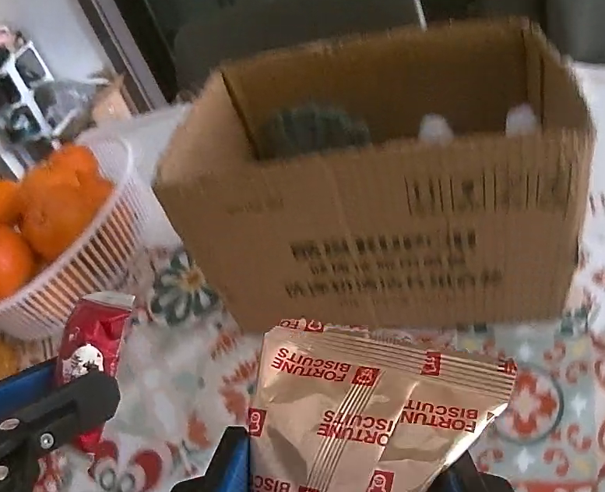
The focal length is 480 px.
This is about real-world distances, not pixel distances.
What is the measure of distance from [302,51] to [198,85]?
1.328ft

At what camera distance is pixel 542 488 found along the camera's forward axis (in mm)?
221

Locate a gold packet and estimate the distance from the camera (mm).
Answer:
[369,447], 96 mm

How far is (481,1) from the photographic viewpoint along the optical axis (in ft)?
4.58

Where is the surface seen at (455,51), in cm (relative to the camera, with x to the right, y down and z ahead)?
(10.4, -13.9, 30.6)

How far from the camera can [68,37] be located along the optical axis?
1.55 metres

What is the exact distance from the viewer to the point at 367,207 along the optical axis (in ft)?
0.79

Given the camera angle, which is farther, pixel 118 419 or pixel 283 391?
pixel 118 419

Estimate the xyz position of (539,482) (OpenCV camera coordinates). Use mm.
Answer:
(134, 131, 224)

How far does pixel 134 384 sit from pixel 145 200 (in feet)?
0.82

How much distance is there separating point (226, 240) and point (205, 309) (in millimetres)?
138

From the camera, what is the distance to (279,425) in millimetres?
106

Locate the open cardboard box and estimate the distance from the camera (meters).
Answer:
[378, 237], 0.255 meters

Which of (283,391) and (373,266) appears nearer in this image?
(283,391)

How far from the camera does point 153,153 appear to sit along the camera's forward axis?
62.6 cm

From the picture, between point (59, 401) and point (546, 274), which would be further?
point (546, 274)

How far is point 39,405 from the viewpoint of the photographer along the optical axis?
13.0 cm

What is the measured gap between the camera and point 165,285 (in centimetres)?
43.2

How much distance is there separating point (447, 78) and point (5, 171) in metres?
2.01
